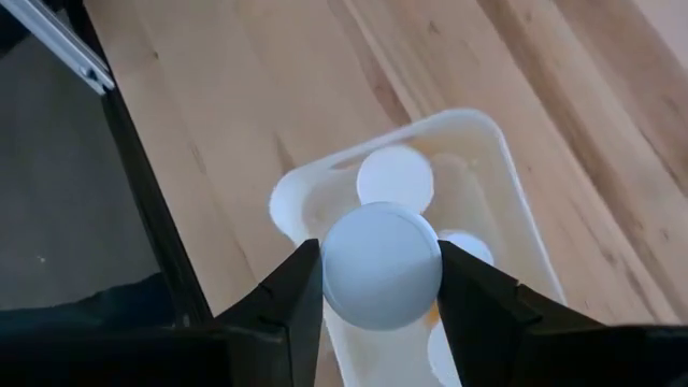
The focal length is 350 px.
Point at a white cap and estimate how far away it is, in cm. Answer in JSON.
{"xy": [381, 253], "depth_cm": 9.5}
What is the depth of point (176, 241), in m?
0.315
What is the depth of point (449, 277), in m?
0.088
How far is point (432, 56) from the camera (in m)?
0.275
